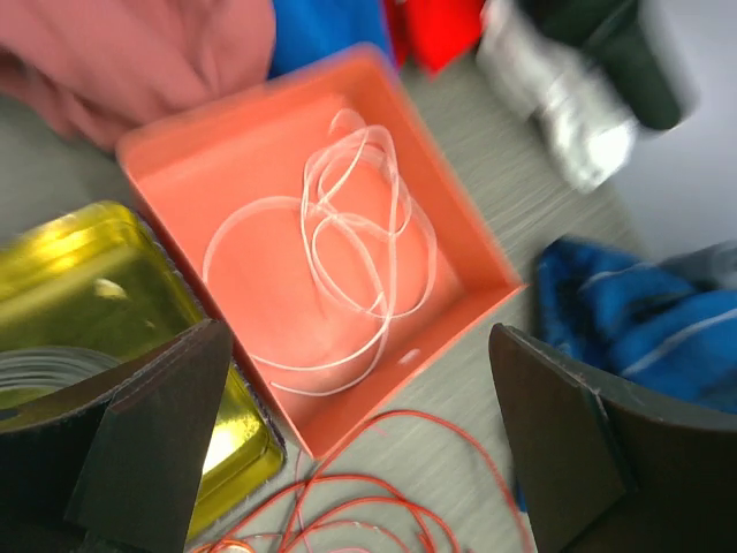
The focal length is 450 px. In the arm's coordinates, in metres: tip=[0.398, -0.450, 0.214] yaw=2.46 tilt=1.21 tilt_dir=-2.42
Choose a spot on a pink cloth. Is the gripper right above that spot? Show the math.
Pink cloth: pixel (104, 68)
Where the gripper would land: (257, 376)
Offset right in the picture ≈ -0.104 m
Offset up in the picture ≈ 0.142 m
Picture right, in the arm's axes = (cos(yaw), sin(yaw)) = (cos(2.46), sin(2.46)) = (-0.777, 0.630)
Picture up, in the arm's axes = (-sin(yaw), cos(yaw)) = (-0.630, -0.777)
Move = offset right · picture right + offset up · picture up = -0.104 · (-0.777, 0.630) + 0.142 · (-0.630, -0.777) = (-0.009, -0.176) m
Target = tip + move = (0.398, -0.450) + (-0.009, -0.176) = (0.389, -0.626) m
Length of the move = √((-0.009)² + (-0.176)²) = 0.176 m
Lined up (within 0.02 m)? 0.176 ≥ 0.02, so no
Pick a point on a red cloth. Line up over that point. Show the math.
Red cloth: pixel (435, 31)
Where the gripper would land: (257, 376)
Offset right in the picture ≈ 0.115 m
Offset up in the picture ≈ 0.280 m
Picture right, in the arm's axes = (cos(yaw), sin(yaw)) = (cos(2.46), sin(2.46)) = (-0.777, 0.630)
Picture up, in the arm's axes = (-sin(yaw), cos(yaw)) = (-0.630, -0.777)
Move = offset right · picture right + offset up · picture up = 0.115 · (-0.777, 0.630) + 0.280 · (-0.630, -0.777) = (-0.266, -0.145) m
Target = tip + move = (0.398, -0.450) + (-0.266, -0.145) = (0.132, -0.595) m
Length of the move = √((-0.266)² + (-0.145)²) = 0.303 m
Lined up already (within 0.02 m)? 0.303 ≥ 0.02, so no
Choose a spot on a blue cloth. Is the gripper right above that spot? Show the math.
Blue cloth: pixel (316, 29)
Where the gripper would land: (257, 376)
Offset right in the picture ≈ 0.015 m
Offset up in the picture ≈ 0.247 m
Picture right, in the arm's axes = (cos(yaw), sin(yaw)) = (cos(2.46), sin(2.46)) = (-0.777, 0.630)
Picture up, in the arm's axes = (-sin(yaw), cos(yaw)) = (-0.630, -0.777)
Move = offset right · picture right + offset up · picture up = 0.015 · (-0.777, 0.630) + 0.247 · (-0.630, -0.777) = (-0.167, -0.182) m
Target = tip + move = (0.398, -0.450) + (-0.167, -0.182) = (0.231, -0.632) m
Length of the move = √((-0.167)² + (-0.182)²) = 0.247 m
Lined up (within 0.02 m)? 0.247 ≥ 0.02, so no
